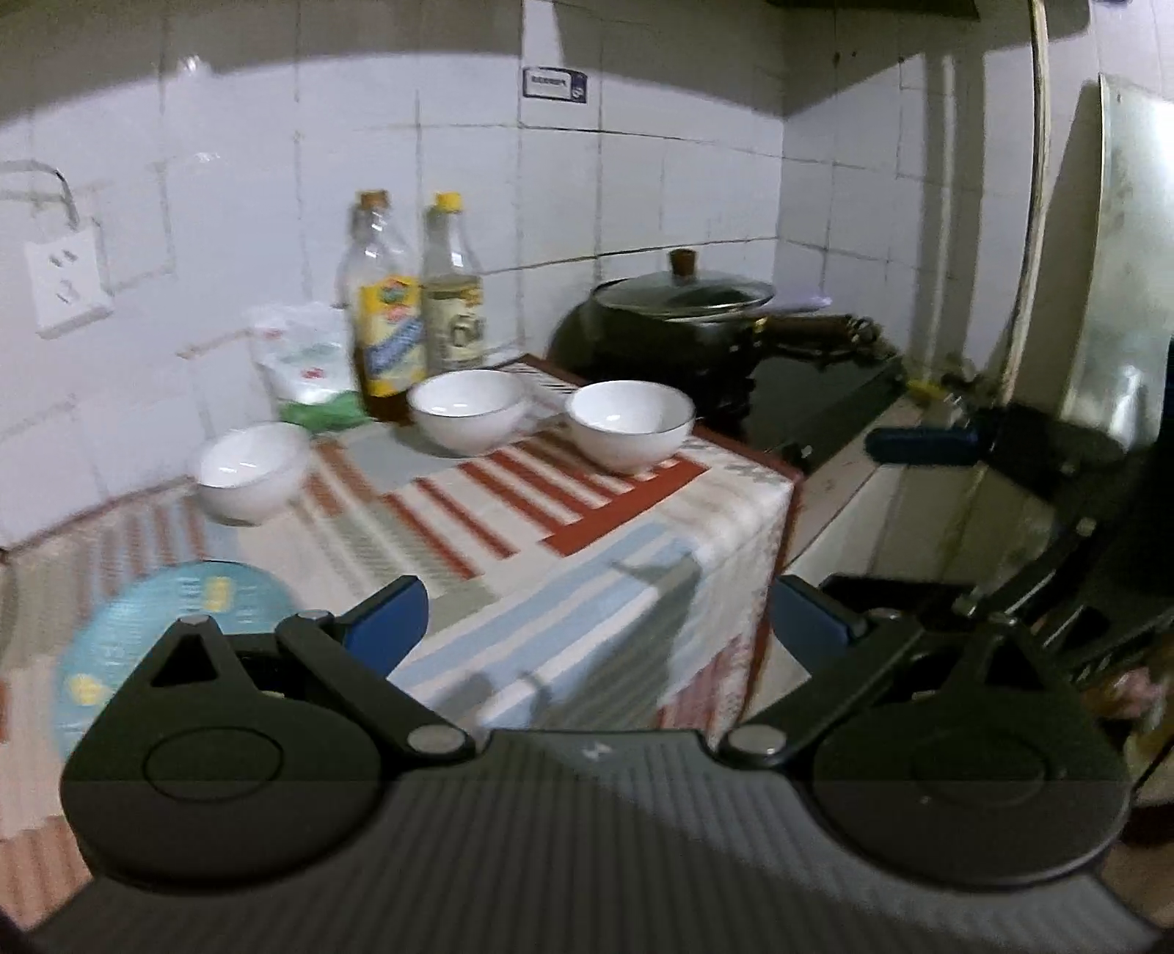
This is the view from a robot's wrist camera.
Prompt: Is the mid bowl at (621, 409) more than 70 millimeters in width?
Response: yes

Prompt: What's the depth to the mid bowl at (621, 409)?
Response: 55.6 centimeters

